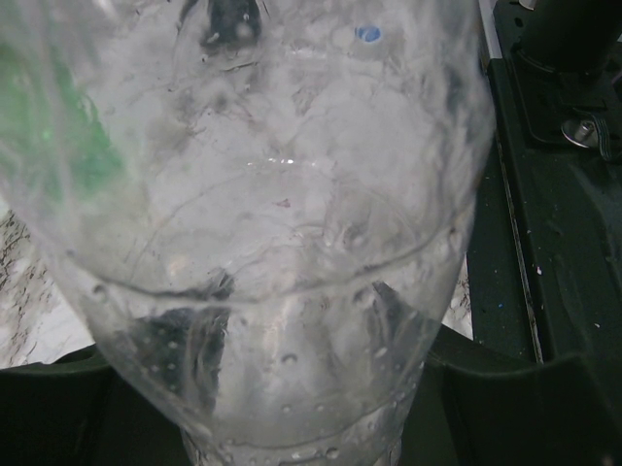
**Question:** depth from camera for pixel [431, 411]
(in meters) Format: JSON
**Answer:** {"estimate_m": 0.068}

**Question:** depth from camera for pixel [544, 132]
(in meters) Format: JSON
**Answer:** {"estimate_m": 0.261}

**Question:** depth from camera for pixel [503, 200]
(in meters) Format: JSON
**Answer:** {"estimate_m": 0.246}

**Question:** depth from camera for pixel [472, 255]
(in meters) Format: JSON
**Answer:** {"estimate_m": 0.217}

